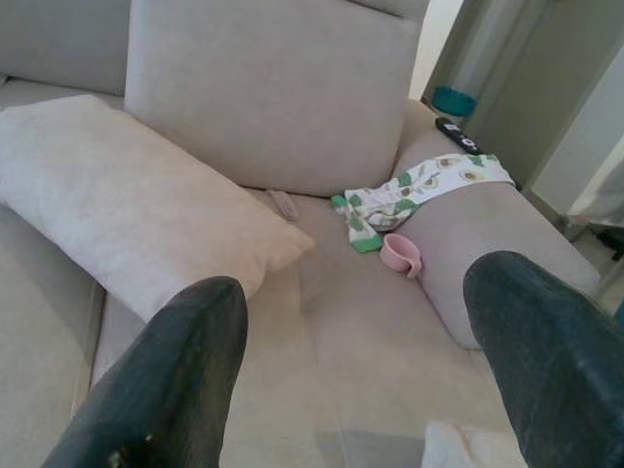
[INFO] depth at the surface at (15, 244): 66.4 cm
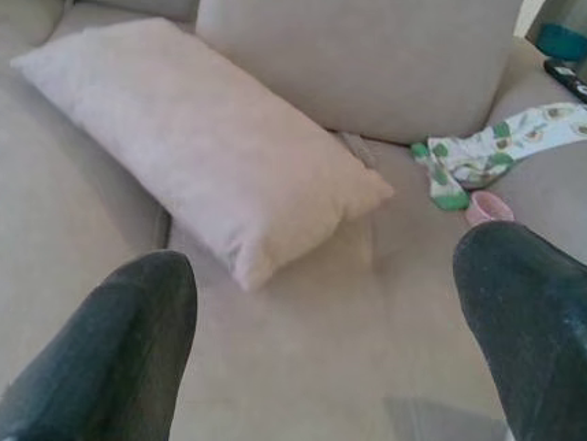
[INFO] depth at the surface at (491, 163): 100.4 cm
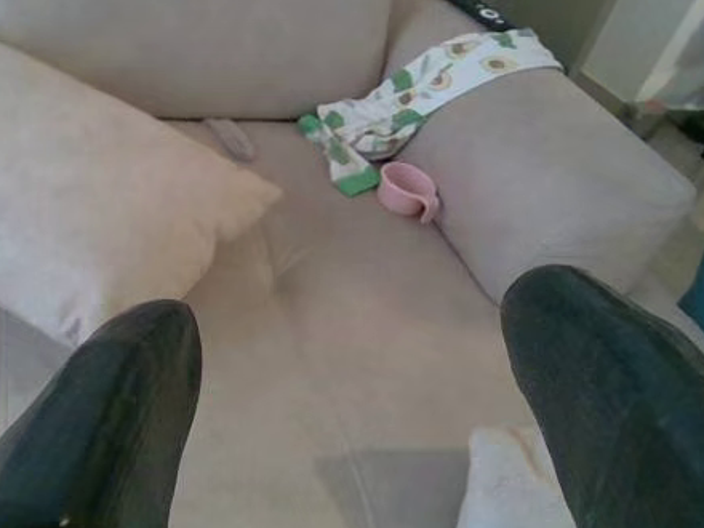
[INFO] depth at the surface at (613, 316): 8.7 cm
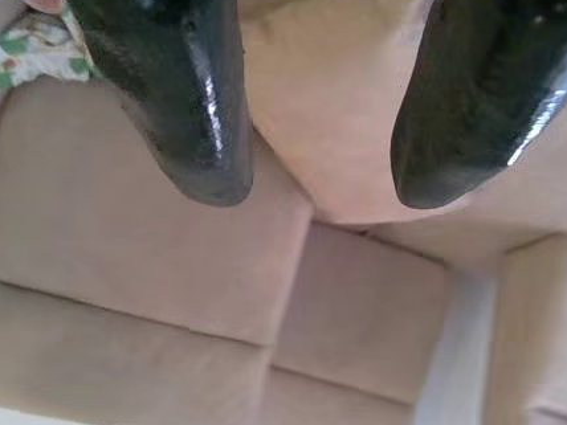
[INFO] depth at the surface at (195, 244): 97.8 cm
